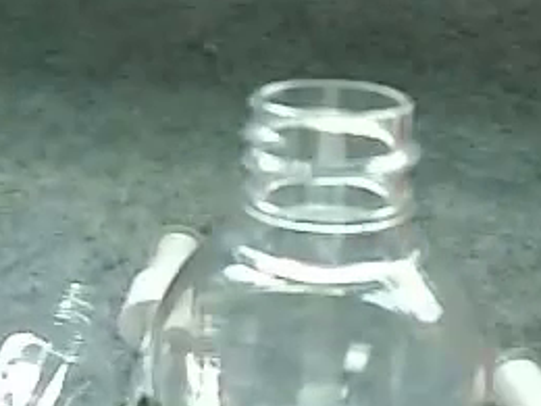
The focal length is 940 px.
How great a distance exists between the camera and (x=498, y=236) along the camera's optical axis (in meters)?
0.31

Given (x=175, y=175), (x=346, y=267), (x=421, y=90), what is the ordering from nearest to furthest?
(x=346, y=267) → (x=175, y=175) → (x=421, y=90)

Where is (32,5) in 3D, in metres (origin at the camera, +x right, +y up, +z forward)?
(-0.112, 0.093, 0.451)

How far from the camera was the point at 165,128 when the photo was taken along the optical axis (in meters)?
0.37

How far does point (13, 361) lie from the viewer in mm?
279

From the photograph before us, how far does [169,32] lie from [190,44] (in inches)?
0.60

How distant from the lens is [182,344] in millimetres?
110

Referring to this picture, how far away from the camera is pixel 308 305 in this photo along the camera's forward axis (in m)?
0.10

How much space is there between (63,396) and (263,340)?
17.8cm

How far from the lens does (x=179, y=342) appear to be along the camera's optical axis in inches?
4.34

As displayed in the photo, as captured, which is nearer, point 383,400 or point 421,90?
point 383,400

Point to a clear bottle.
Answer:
[323, 290]

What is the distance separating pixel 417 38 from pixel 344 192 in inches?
12.57

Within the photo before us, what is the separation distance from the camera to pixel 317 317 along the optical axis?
0.10 m

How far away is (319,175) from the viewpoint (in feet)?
0.32

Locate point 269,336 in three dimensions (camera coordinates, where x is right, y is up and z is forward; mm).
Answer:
(0, -15, 103)

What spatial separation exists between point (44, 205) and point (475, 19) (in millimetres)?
204

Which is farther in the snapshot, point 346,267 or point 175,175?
point 175,175
